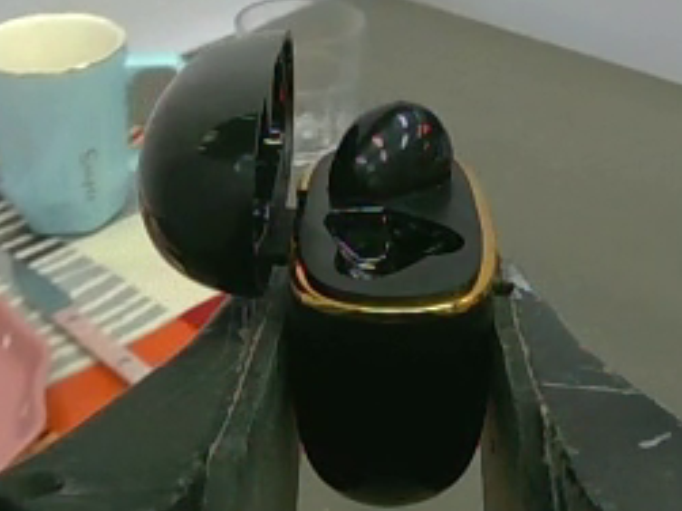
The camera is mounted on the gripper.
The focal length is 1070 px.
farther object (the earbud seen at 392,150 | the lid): The earbud
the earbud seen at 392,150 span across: 0.016 meters
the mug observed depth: 0.549 meters
